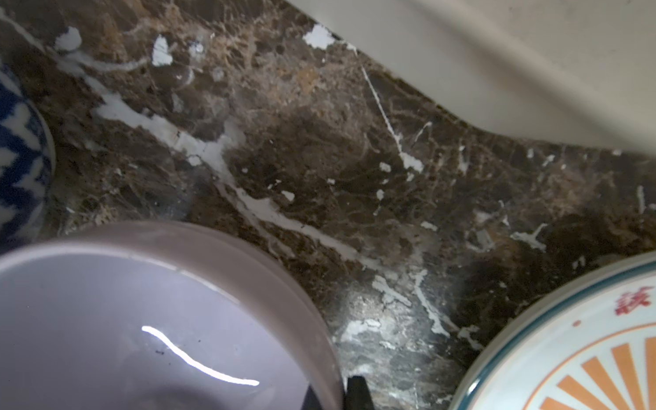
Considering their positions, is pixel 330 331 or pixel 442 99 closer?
pixel 442 99

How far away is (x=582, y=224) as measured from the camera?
0.373ft

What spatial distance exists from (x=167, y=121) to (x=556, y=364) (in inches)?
7.22

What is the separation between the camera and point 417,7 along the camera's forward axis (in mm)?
109

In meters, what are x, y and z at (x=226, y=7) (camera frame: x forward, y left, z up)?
(0.117, 0.038, 0.069)

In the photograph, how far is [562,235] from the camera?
0.378ft

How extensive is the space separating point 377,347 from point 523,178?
0.302 feet

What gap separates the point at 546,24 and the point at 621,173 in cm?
6.0

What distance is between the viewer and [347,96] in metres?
0.117

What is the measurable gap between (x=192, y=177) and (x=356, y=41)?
8.5 cm

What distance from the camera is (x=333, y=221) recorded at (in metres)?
0.126

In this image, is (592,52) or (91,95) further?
(91,95)

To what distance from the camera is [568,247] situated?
4.55 inches

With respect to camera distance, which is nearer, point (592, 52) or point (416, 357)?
point (592, 52)

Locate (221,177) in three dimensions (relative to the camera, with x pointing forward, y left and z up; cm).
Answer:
(12.9, 4.5, 1.0)

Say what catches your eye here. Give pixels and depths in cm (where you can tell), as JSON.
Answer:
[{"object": "glossy round lavender bowl", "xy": [122, 365]}, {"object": "dark marble tabletop", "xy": [328, 147], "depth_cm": 12.1}]

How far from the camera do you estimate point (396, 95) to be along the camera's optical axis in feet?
0.377

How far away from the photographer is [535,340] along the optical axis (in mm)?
103
